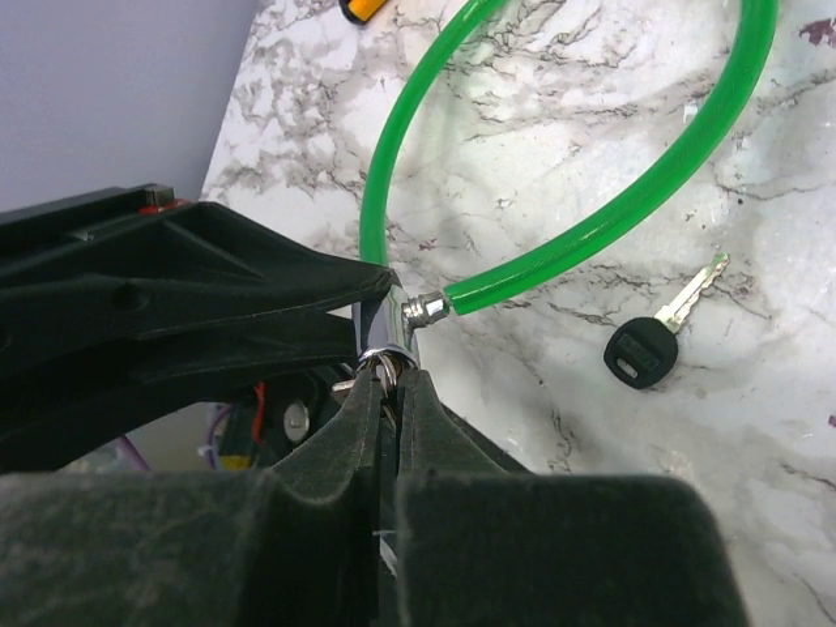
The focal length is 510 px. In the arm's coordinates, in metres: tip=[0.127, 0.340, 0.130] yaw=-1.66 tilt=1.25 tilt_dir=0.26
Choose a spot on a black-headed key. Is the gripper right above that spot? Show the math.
Black-headed key: at (643, 352)
Spot straight below the gripper: (595, 401)
Offset right in the image ≈ 0.026 m
Offset up in the image ≈ 0.018 m
Image right, in the arm's axes = (cos(yaw), sin(yaw)) = (cos(-1.66), sin(-1.66)) = (-0.089, -0.996)
Image up, in the arm's axes = (-sin(yaw), cos(yaw)) = (0.996, -0.089)
Move = offset right × image right + offset up × image up = 0.026 × (-0.089, -0.996) + 0.018 × (0.996, -0.089) = (0.016, -0.027) m
New position = tip + move = (0.127, 0.340) + (0.016, -0.027) = (0.143, 0.313) m
Length of the move = √(0.016² + (-0.027)²) = 0.031 m
Lined up (within 0.02 m)? 0.031 ≥ 0.02, so no
